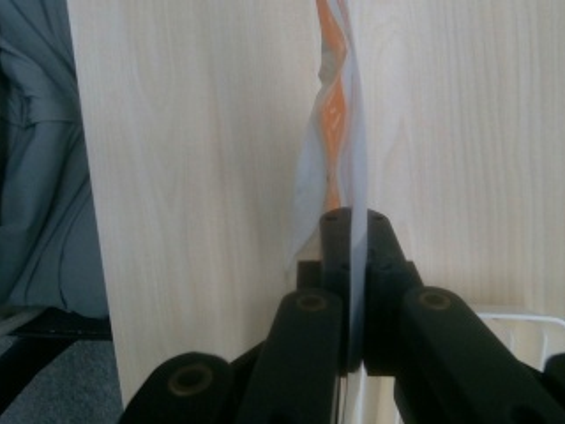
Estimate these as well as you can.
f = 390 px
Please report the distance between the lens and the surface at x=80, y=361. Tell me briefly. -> Estimated at 38.1 inches.
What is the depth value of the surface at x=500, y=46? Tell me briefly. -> Depth: 11.9 inches.
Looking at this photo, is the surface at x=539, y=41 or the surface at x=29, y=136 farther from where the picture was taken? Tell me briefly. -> The more distant is the surface at x=29, y=136.
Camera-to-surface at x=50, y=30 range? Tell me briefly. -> Depth: 14.4 inches.
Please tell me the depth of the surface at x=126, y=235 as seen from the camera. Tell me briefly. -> Around 12.9 inches.
